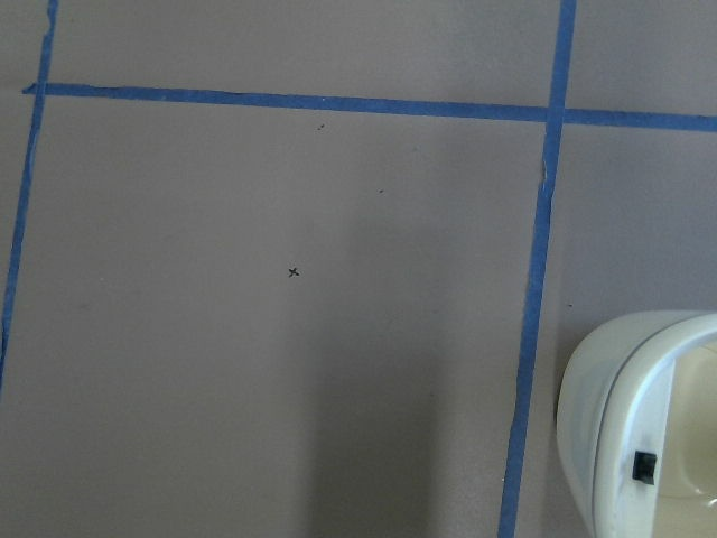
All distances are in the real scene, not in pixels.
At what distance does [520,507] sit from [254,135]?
0.32 metres

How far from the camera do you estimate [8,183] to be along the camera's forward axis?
427 mm

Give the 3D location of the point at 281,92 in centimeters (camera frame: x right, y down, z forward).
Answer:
(-5.8, -13.0, 38.5)

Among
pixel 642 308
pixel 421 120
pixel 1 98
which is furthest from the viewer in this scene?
pixel 1 98

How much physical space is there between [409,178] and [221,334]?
17.9cm

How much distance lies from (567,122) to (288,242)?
0.21m

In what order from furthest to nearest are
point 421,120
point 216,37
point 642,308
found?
point 216,37, point 421,120, point 642,308

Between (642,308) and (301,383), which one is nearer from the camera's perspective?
(642,308)

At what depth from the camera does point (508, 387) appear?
1.130 ft

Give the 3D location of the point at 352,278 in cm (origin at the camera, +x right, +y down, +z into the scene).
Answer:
(-0.5, 0.8, 36.8)

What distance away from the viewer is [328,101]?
0.38 metres

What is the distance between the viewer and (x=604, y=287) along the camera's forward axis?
1.101ft

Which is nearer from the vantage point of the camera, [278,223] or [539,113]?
[539,113]

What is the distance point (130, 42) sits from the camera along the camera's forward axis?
0.41 metres

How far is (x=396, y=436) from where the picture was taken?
0.36 m

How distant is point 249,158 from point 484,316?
0.21 metres

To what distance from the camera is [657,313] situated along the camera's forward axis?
11.55 inches

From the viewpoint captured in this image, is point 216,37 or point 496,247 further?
point 216,37

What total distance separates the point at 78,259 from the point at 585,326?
380mm

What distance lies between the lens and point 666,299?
0.33 metres

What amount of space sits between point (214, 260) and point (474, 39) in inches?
9.62

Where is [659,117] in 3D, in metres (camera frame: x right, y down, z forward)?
(0.193, -0.097, 0.334)

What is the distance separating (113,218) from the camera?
40.6 cm
